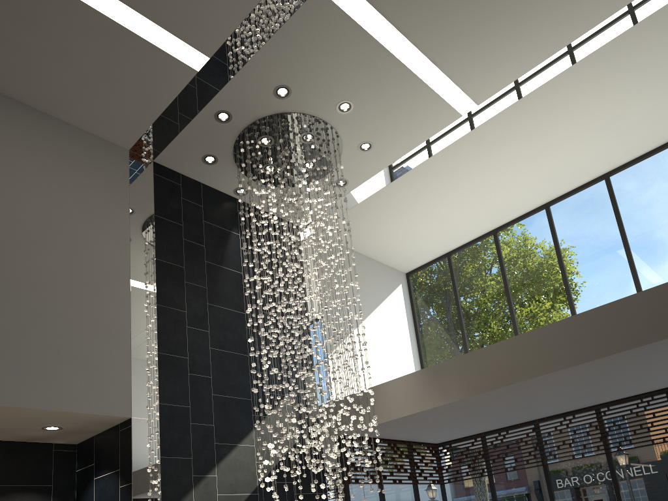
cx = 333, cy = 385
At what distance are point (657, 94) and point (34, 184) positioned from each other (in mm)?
6850

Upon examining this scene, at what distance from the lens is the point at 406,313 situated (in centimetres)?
977

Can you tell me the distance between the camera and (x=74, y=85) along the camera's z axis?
5.49 meters

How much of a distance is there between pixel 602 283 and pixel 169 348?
5.78 meters

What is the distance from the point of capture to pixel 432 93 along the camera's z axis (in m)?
6.09

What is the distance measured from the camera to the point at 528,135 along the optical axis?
691cm

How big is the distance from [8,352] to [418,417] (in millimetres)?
4496

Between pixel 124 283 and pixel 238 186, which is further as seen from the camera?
pixel 238 186

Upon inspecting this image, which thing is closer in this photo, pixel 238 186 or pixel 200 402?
pixel 200 402

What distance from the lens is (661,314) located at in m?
5.03

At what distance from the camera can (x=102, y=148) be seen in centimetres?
615

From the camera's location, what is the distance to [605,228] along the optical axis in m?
7.77

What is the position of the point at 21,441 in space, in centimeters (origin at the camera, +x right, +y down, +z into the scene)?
(-331, 59, 596)

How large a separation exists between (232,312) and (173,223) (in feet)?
4.03

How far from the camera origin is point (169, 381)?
5.95 meters

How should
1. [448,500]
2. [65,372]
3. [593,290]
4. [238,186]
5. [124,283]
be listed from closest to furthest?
[65,372], [124,283], [238,186], [593,290], [448,500]

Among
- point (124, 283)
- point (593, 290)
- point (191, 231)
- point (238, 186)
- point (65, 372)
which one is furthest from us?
point (593, 290)

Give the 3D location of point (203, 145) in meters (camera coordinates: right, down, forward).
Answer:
(-1.49, -2.76, 6.46)

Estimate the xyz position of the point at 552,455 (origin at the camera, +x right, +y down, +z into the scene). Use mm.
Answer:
(3029, 972, 7807)

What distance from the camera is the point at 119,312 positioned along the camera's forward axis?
575 centimetres

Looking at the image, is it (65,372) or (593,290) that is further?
(593,290)

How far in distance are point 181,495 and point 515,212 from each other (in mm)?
6399

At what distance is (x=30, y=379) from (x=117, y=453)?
1.13 m
